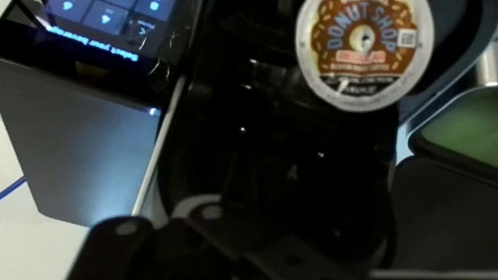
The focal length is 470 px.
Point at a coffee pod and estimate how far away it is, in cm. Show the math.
Pixel: (363, 20)
Edges: (296, 37), (433, 37)
Span in the image = 433 − 296 = 137 px
Actual span ≈ 4.9 cm
Distance = focal length × actual span / span in the image = 470 × 4.9 / 137 = 16.8 cm
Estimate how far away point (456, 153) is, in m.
0.43
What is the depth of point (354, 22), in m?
0.16
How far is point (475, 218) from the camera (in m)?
0.42
